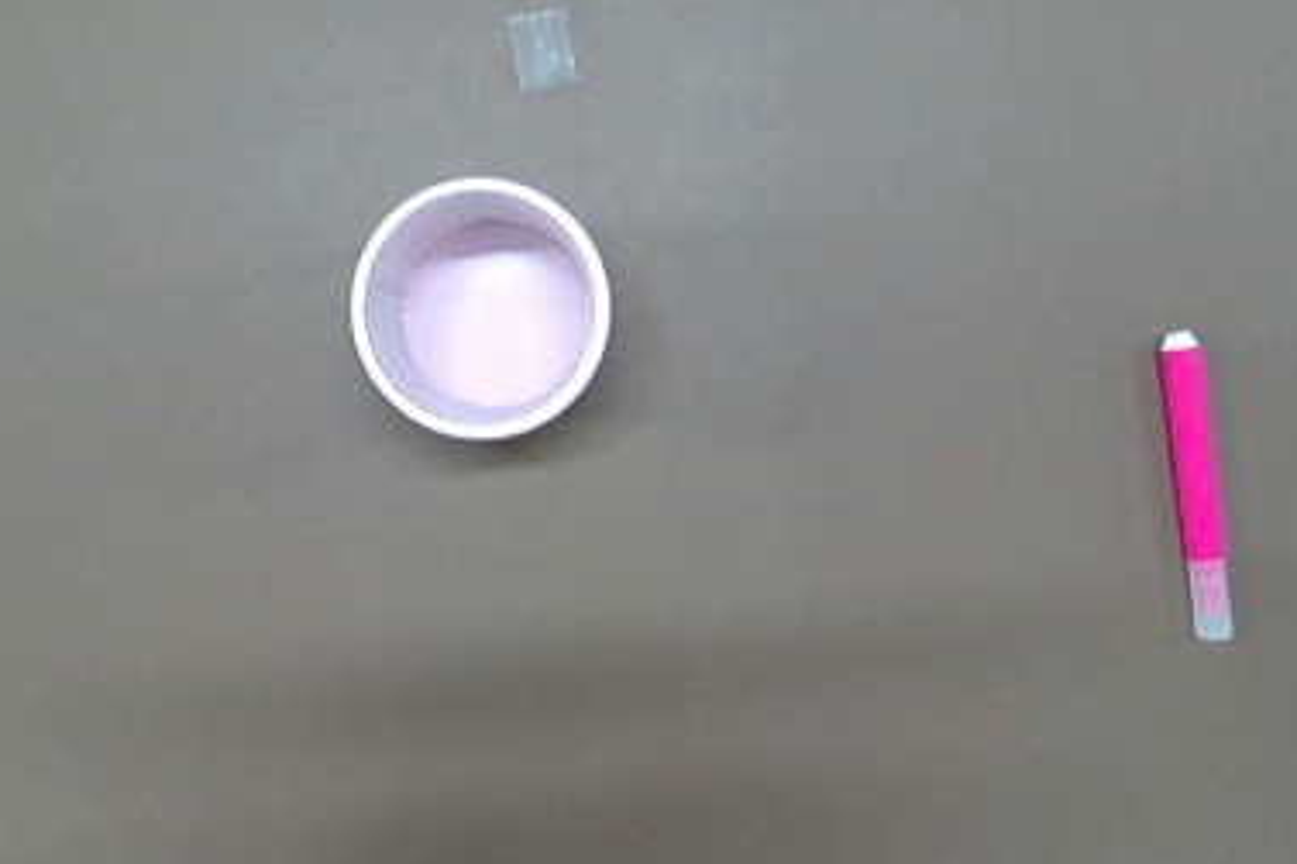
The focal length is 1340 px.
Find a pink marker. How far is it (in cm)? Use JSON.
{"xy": [1202, 514], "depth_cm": 56.1}
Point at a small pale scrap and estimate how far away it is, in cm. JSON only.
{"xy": [541, 49], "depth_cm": 54.3}
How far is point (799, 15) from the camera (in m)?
0.54
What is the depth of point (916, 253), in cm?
55.3
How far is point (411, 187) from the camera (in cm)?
55.2
